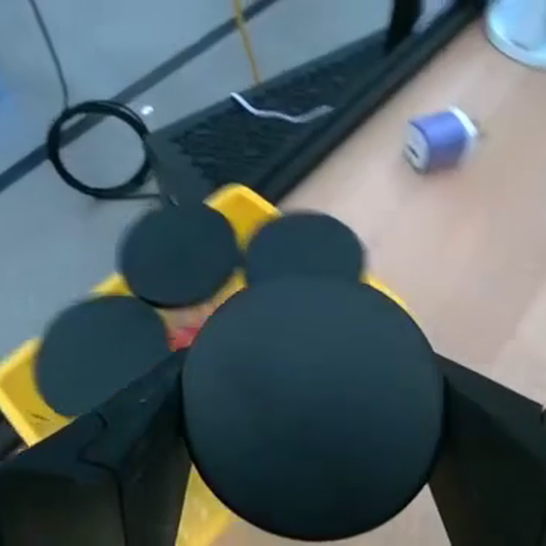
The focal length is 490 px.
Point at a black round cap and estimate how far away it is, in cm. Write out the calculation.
Location: (314, 384)
Edge pixels: (184, 407), (442, 407)
Apparent span = 442 − 184 = 258 px
True span ≈ 4.3 cm
Depth = focal length × true span / apparent span = 490 × 4.3 / 258 = 8.2 cm
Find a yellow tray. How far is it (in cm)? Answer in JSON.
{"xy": [237, 202], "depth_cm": 25.7}
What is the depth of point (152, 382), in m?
0.085
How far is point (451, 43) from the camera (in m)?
0.406
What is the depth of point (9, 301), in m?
1.323
